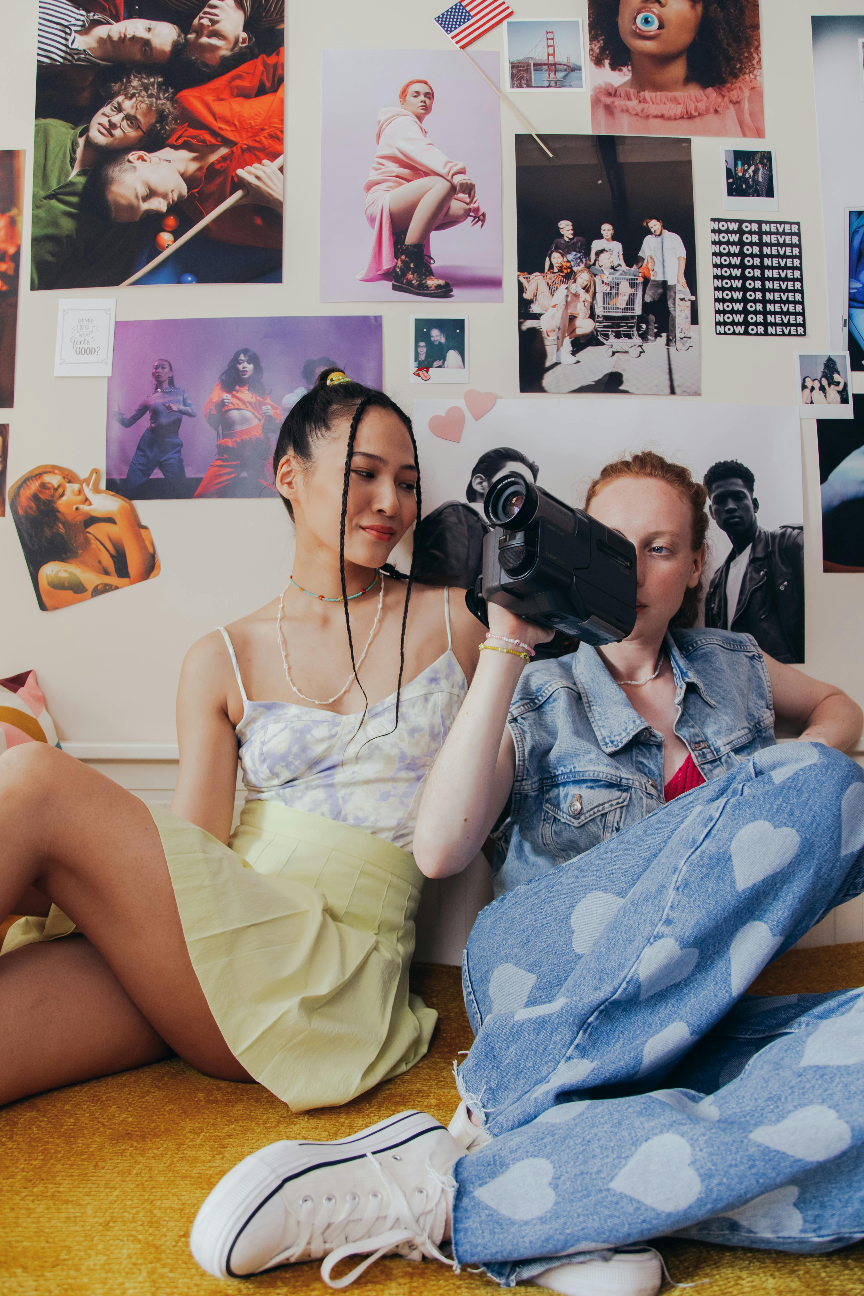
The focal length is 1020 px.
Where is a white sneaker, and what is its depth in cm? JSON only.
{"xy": [332, 1200], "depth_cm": 91.3}
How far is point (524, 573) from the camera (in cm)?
109.9
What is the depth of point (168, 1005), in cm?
114.4
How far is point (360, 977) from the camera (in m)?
1.225
